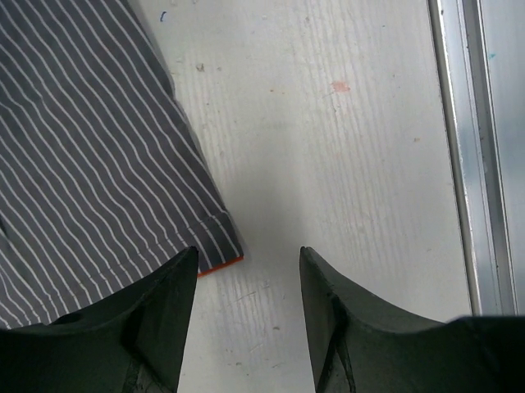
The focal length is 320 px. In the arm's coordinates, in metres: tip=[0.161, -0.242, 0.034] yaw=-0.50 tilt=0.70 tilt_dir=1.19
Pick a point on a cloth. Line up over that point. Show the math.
Cloth: at (108, 191)
Spot straight below the gripper: (256, 237)
Offset right in the image ≈ -0.081 m
Offset up in the image ≈ 0.024 m
Image right, in the arm's axes = (cos(yaw), sin(yaw)) = (cos(-0.50), sin(-0.50)) = (0.878, -0.479)
Image up, in the arm's axes = (-sin(yaw), cos(yaw)) = (0.479, 0.878)
Move = offset right × image right + offset up × image up = -0.081 × (0.878, -0.479) + 0.024 × (0.479, 0.878) = (-0.060, 0.060) m
New position = tip + move = (0.161, -0.242) + (-0.060, 0.060) = (0.101, -0.182) m
Distance to move = √((-0.060)² + 0.060²) = 0.085 m
Lined up before moving (within 0.02 m)? 0.085 ≥ 0.02, so no
